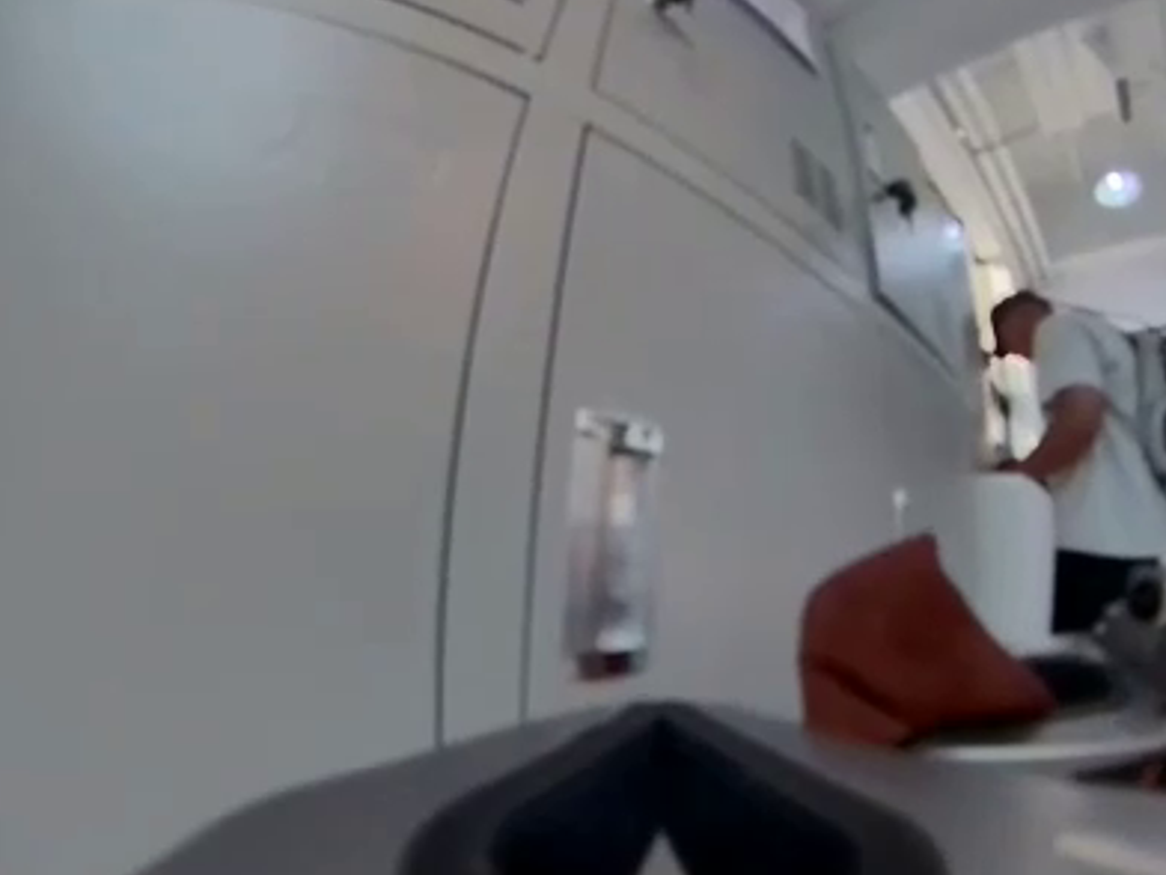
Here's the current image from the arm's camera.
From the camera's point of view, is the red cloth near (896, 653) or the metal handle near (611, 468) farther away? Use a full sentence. Of the metal handle near (611, 468) and the red cloth near (896, 653), the more distant from the viewpoint is the metal handle.
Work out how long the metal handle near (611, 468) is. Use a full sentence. The estimated length of the metal handle near (611, 468) is 11.0 cm.
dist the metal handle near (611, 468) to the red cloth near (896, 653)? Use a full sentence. The metal handle near (611, 468) and the red cloth near (896, 653) sit about 12.4 cm from each other.
